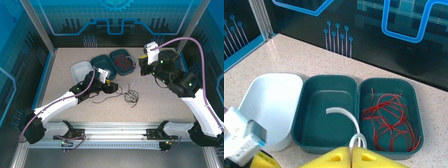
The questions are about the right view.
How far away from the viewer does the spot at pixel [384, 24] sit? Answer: 64.4 centimetres or so.
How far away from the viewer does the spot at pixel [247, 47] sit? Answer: 91.6 centimetres or so.
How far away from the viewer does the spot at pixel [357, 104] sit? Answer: 57.6 centimetres or so.
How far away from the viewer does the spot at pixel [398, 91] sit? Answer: 65.4 centimetres or so.
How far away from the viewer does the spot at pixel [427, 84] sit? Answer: 70.2 centimetres or so.
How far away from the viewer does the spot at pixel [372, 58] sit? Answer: 76.1 centimetres or so.
